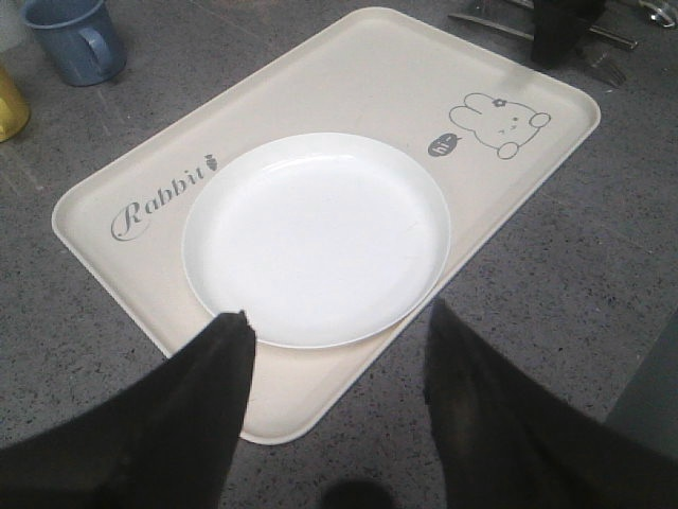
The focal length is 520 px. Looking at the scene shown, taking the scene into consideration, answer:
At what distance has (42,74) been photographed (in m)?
0.518

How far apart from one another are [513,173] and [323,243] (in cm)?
15.8

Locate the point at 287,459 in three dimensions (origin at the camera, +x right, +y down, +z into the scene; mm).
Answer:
(-29, 125, 287)

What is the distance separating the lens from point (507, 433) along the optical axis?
0.078 m

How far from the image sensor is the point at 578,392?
30.0 cm

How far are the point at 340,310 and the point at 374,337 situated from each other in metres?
0.029

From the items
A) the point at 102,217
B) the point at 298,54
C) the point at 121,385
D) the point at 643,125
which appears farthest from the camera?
the point at 298,54

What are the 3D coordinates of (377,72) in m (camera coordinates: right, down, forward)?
(0.035, -0.148, 0.488)

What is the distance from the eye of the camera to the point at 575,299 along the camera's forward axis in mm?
336

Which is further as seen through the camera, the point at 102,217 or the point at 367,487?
the point at 102,217

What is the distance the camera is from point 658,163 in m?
0.402

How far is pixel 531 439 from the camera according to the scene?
0.072 m

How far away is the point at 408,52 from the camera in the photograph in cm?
50.4

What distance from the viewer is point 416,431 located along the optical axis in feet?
0.958

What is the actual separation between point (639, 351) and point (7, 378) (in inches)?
15.19

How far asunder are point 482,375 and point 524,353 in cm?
24.8

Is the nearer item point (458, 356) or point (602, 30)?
point (458, 356)

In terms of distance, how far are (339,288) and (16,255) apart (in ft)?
0.789

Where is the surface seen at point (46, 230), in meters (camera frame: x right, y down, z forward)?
(-0.222, 0.000, 0.396)

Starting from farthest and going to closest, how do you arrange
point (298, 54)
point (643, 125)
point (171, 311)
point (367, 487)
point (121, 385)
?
point (298, 54)
point (643, 125)
point (171, 311)
point (121, 385)
point (367, 487)

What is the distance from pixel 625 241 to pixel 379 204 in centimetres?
17.1

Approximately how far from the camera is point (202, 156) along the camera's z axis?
0.432m

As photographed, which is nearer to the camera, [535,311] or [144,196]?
[535,311]
